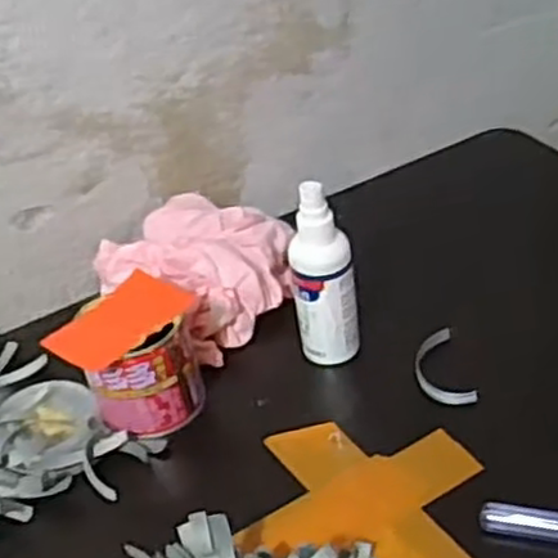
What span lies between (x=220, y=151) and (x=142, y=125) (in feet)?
0.21

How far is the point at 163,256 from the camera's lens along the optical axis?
2.010 feet

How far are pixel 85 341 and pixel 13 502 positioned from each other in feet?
0.33

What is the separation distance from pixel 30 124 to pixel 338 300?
0.752 feet

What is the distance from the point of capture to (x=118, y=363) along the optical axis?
0.51 meters

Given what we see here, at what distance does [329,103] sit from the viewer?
718 millimetres

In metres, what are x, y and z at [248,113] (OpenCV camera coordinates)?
(-0.019, -0.123, 0.686)

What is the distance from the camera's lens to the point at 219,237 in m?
0.62

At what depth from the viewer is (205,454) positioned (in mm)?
597

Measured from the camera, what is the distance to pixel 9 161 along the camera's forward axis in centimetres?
60.9

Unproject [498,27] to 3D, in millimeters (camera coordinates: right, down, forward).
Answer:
(202, -228, 788)

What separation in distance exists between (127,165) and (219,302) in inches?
5.04

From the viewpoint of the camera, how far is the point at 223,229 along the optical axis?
0.64m

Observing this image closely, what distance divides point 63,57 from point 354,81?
232mm

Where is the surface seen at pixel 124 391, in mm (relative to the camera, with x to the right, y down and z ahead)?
(-89, 69, 530)

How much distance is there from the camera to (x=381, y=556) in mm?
460

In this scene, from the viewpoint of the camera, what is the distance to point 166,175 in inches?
26.86

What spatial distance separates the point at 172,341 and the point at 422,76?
0.37 metres
